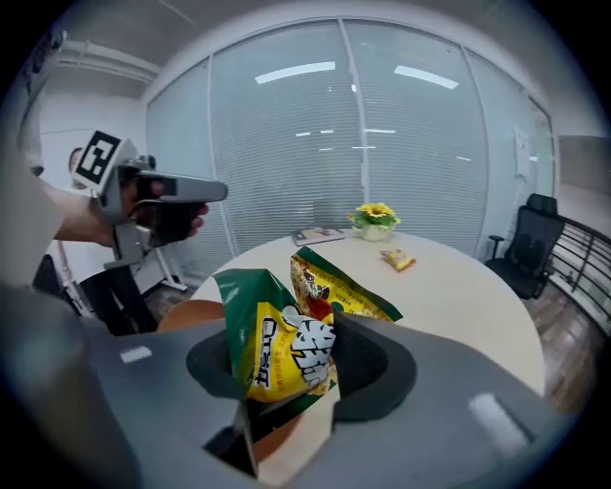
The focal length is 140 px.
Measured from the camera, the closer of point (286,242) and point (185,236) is point (185,236).
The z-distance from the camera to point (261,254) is 595 millimeters.
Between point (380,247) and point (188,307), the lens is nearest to point (188,307).
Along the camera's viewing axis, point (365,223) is 615 millimeters out.
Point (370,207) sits 597 millimeters from the camera.
